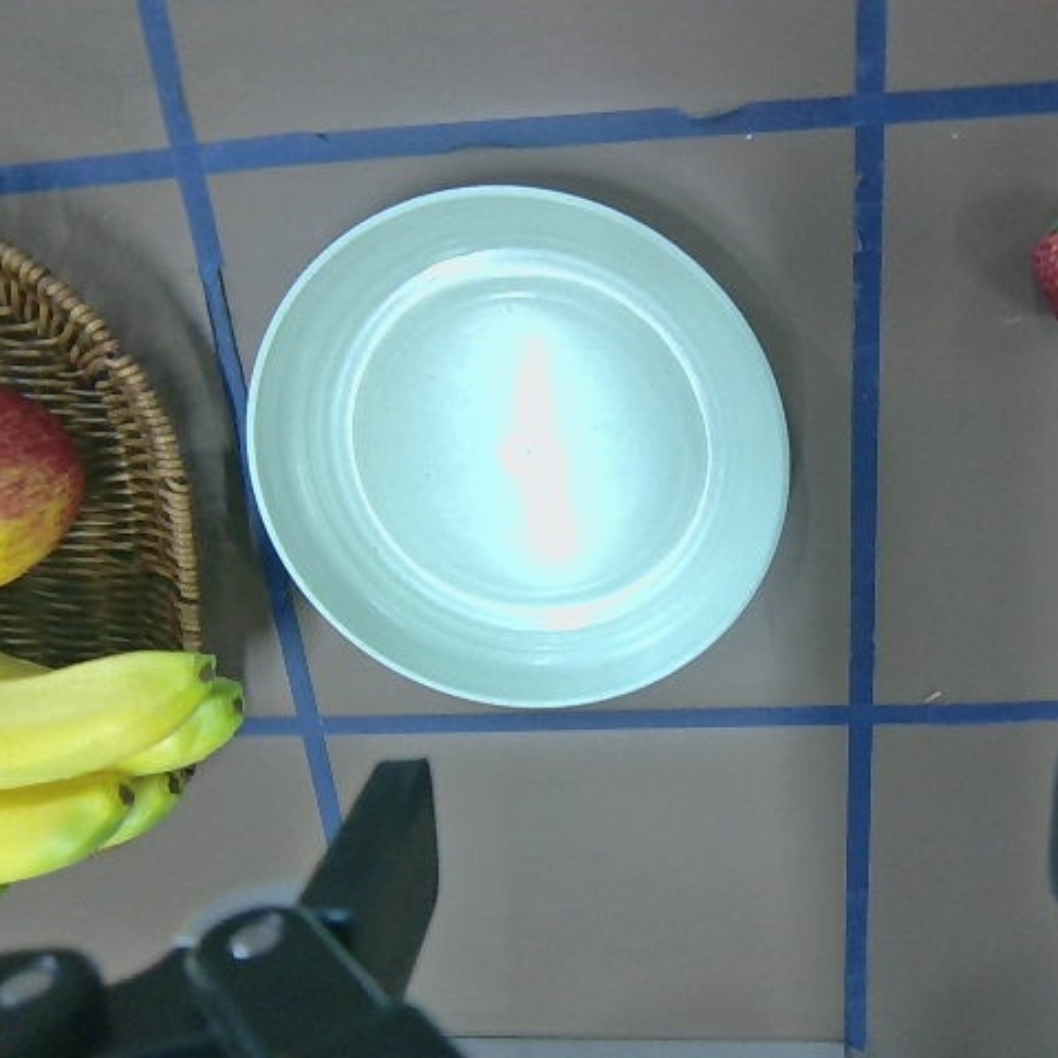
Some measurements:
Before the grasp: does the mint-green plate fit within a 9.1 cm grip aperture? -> no
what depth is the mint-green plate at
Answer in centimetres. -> 38.4 cm
